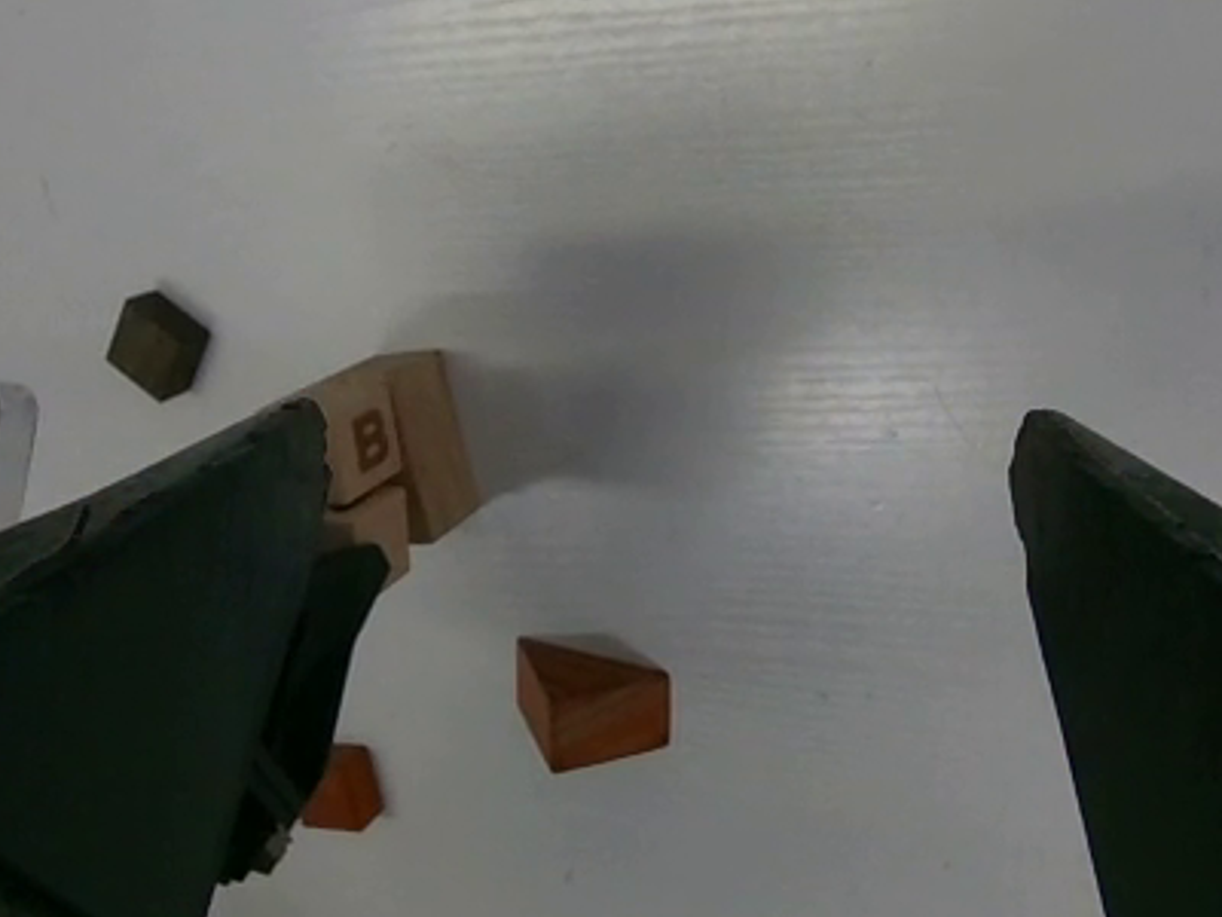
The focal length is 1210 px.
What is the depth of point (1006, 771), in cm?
37.3
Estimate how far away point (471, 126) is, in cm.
38.8
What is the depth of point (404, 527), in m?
0.39
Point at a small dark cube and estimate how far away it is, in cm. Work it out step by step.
Location: (157, 349)
Endpoints: (120, 316), (198, 375)
Apparent size = √((198 - 120)² + (375 - 316)²) = 98 px
Physical size ≈ 3.5 cm
Distance = focal length × physical size / apparent size = 1210 × 3.5 / 98 = 43.2 cm
